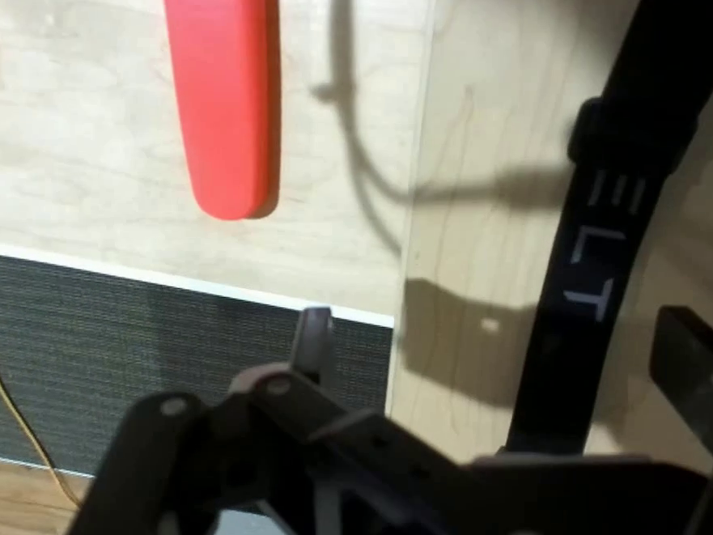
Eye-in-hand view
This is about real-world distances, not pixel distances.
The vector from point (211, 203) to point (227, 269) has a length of 4.7 cm.
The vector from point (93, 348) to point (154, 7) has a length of 118.3 cm.
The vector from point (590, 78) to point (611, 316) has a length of 7.8 cm.
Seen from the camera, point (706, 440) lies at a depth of 13.2 cm.
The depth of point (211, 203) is 28.2 cm.
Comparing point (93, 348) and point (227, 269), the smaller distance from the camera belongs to point (227, 269).
